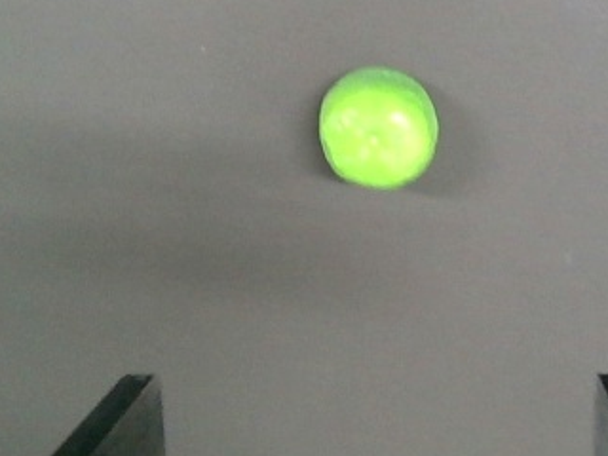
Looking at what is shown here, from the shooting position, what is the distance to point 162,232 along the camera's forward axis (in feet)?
1.787

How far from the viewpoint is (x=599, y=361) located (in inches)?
20.70

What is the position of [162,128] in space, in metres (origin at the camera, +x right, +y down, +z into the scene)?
(-0.096, -0.070, 0.521)

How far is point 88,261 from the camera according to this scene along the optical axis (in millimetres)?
559

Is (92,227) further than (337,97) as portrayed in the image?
Yes

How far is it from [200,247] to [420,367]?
7.15 inches

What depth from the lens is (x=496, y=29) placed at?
0.466 metres

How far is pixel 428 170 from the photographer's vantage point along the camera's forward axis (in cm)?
50.2

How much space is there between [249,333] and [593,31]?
0.323m

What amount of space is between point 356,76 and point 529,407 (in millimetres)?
283

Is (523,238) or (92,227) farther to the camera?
(92,227)

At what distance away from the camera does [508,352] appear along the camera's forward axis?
534 mm

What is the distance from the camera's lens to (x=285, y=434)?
1.901 ft

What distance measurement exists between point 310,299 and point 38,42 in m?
0.257

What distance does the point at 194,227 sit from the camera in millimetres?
540

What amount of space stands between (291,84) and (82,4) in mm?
149

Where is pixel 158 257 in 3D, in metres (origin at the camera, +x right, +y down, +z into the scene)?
(-0.101, 0.019, 0.550)

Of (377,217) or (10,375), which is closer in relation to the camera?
(377,217)

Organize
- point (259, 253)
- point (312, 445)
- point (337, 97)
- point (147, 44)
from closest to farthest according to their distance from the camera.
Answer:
point (337, 97) → point (147, 44) → point (259, 253) → point (312, 445)

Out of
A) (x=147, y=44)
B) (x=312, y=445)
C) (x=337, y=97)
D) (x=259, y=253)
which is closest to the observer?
(x=337, y=97)

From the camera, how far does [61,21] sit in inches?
20.05

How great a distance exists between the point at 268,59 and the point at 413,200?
0.453ft

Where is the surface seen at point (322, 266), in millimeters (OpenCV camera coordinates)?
(14, 27, 535)
